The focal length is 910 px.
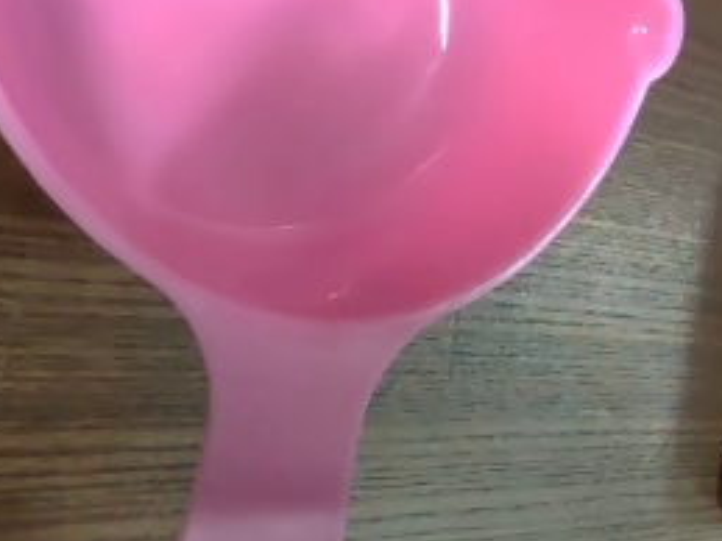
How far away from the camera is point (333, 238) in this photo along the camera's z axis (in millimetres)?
108

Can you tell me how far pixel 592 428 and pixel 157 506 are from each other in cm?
7.7

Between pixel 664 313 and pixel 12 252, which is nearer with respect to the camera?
pixel 12 252

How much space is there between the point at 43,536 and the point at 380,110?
0.224 feet

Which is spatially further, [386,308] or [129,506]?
[129,506]

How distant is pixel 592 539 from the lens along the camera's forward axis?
0.161 metres

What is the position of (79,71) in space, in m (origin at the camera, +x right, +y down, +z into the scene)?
(-0.030, -0.021, 0.099)

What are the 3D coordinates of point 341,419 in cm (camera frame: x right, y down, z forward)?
(-0.2, 1.5, 8.8)

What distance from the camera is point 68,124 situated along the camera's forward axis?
0.313 ft

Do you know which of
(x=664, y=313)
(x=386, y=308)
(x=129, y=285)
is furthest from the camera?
(x=664, y=313)

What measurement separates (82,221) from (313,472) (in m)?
0.033

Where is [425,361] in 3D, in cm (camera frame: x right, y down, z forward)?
(1.0, 1.4, 13.5)

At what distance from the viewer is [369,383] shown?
88mm

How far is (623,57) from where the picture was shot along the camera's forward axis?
10.0 cm

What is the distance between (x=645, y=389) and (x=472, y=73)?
7.5cm

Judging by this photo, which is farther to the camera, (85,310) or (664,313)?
(664,313)

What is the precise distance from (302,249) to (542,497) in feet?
0.237

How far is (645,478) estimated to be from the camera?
16.4cm

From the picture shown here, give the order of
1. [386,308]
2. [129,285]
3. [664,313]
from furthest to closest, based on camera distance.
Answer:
[664,313] → [129,285] → [386,308]

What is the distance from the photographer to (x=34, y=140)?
71mm

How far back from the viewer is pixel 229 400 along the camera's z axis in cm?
8.2

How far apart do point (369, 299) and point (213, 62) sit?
0.119ft

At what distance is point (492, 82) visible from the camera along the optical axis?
111mm
